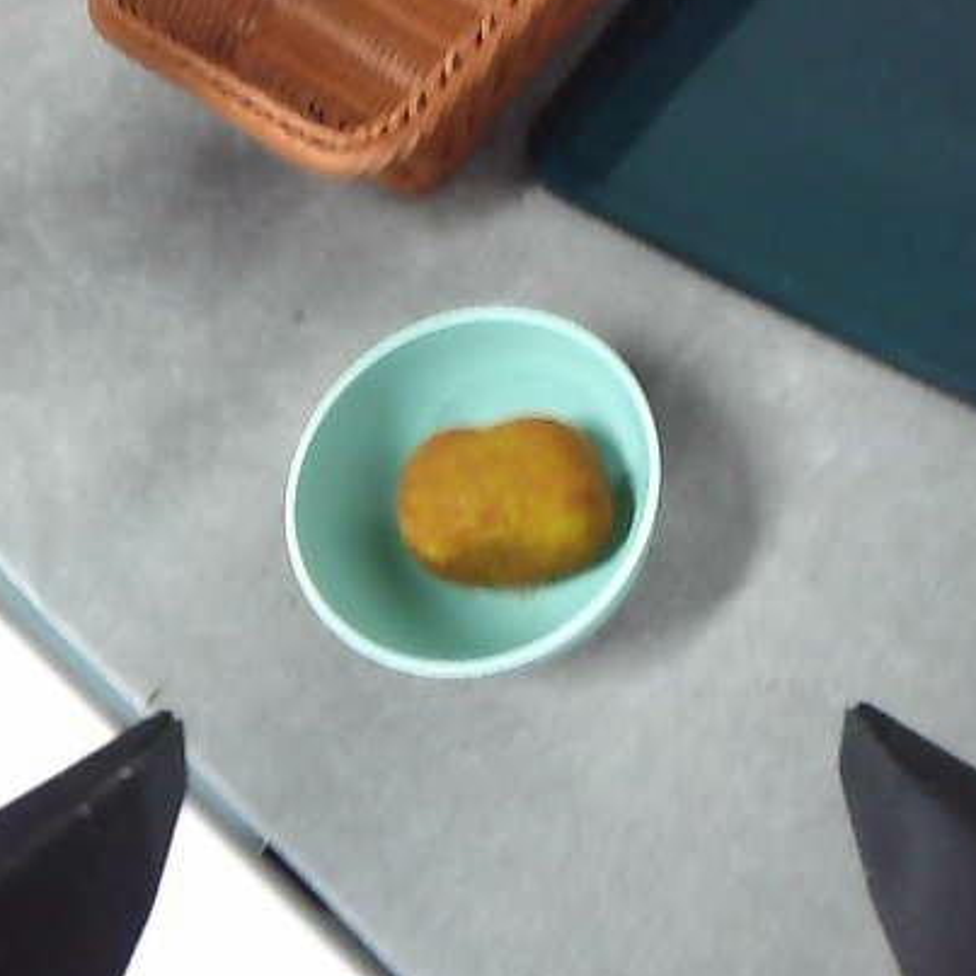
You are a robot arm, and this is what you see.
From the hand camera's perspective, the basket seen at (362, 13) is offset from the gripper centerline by 9.0 centimetres up.
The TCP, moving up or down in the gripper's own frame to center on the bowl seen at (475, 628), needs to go 10.5 centimetres down.
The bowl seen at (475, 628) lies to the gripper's left.
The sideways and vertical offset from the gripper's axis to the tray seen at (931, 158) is 14.7 centimetres right and 3.8 centimetres up.
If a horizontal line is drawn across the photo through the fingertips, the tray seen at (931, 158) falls above it.
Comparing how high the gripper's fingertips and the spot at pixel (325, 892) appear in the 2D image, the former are higher.
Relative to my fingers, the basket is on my left.
